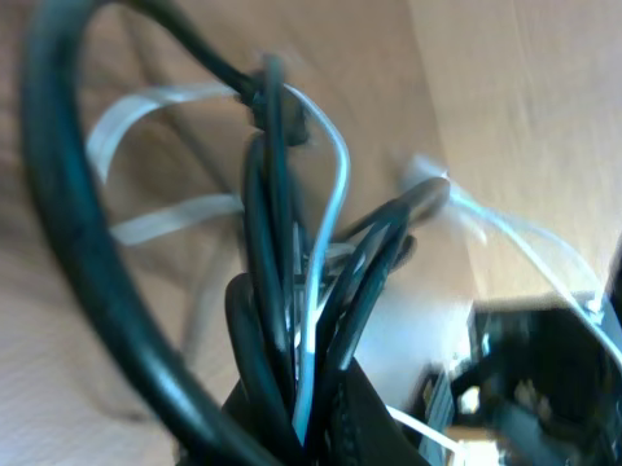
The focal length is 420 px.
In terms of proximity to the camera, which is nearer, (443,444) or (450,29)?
(443,444)

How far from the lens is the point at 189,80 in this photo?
0.29 m

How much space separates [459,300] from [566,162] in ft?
1.01

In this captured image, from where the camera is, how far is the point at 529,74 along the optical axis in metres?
0.72

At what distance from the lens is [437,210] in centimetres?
74.8

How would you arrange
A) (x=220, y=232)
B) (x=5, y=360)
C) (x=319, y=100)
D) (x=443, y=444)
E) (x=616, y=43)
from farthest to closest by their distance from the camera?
(x=616, y=43)
(x=443, y=444)
(x=319, y=100)
(x=220, y=232)
(x=5, y=360)

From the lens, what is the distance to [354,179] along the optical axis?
0.48m

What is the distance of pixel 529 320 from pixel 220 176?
21.7 cm

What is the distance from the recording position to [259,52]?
368 millimetres

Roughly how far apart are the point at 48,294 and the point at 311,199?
0.815 ft

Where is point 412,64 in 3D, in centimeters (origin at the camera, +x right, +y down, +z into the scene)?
(18.0, -30.0, 74.6)

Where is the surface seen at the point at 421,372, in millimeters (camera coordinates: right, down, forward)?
(149, 188, 567)

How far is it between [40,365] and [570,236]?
2.771 ft

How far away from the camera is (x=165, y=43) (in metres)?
0.28

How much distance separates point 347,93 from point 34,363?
426mm

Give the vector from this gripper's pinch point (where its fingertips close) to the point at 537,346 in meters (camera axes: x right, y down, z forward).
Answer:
(0.118, 0.024, 0.120)

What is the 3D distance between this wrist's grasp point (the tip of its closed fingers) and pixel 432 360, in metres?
0.56

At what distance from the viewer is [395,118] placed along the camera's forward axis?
0.64 metres

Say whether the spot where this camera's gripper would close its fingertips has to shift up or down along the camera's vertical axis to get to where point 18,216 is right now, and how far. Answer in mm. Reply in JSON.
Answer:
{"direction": "up", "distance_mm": 41}

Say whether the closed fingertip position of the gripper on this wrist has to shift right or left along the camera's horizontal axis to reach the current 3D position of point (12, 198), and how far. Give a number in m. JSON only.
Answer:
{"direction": "left", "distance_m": 0.135}

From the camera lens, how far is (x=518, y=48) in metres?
0.71

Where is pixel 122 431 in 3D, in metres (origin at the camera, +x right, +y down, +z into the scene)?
(-0.098, 0.103, 0.216)

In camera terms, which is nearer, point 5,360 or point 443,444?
point 5,360

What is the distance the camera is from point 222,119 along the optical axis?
314mm

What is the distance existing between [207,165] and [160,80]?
0.203 feet

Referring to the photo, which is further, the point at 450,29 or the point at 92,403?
the point at 450,29

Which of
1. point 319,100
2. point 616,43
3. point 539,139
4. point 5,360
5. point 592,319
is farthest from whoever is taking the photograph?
point 539,139
